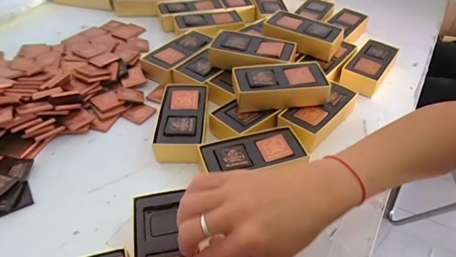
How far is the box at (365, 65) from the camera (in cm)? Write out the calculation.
Endpoints: (382, 42), (352, 90)
True size ≈ 8.9 cm
Size in the image = √((382 - 352)² + (90 - 42)²) = 57 px
Focal length ≈ 350 px
Distance = focal length · true size / size in the image = 350 · 8.9 / 57 = 54.6 cm
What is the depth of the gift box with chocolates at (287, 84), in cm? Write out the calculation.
Endpoints: (234, 90), (330, 83)
True size ≈ 12.2 cm
Size in the image = √((330 - 234)² + (90 - 83)²) = 96 px
Distance = focal length · true size / size in the image = 350 · 12.2 / 96 = 44.5 cm
